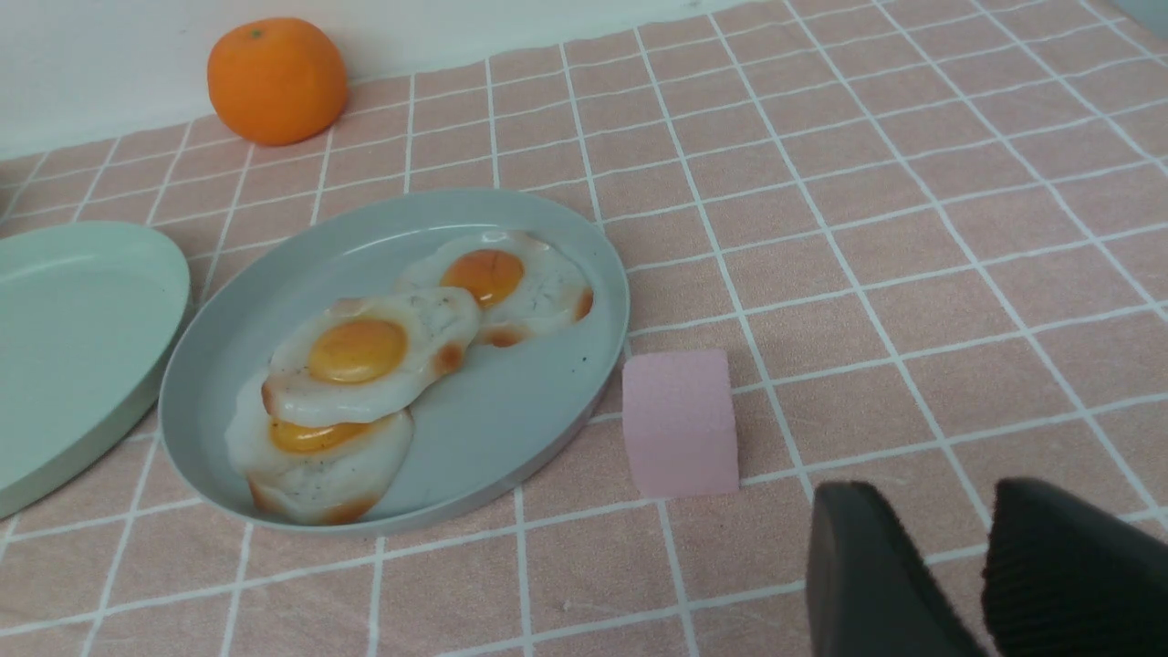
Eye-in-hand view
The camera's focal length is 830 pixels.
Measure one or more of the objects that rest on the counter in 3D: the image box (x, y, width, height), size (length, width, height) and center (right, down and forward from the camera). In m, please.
pink block: [622, 349, 117, 148], [0.033, 0.029, 0.040], [0.032, 0.033, 0.268] m

